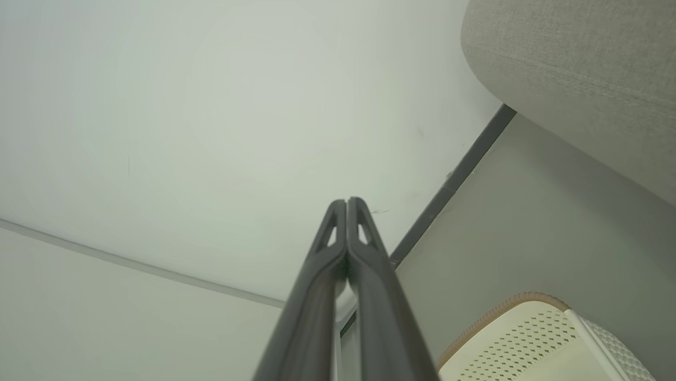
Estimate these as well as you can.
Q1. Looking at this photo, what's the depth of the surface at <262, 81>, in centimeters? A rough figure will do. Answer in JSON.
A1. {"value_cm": 72}

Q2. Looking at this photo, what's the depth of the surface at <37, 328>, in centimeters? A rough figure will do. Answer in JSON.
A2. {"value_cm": 70}

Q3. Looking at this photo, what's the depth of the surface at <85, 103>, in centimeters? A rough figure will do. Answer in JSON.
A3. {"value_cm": 71}

